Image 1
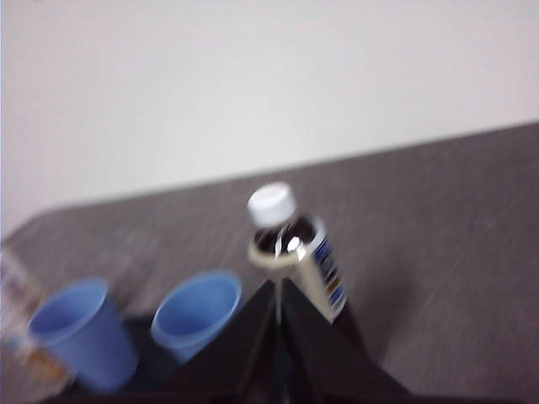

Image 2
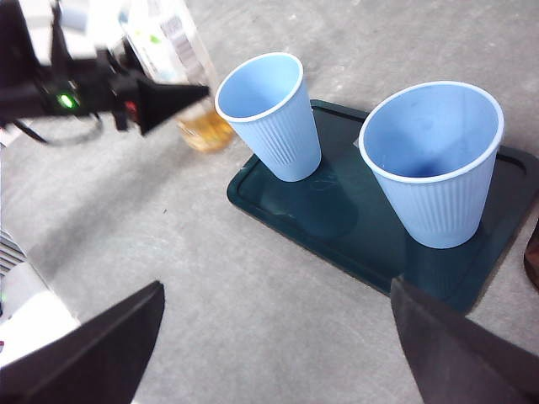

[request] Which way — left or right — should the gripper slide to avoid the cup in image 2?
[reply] left
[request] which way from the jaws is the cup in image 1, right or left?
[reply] left
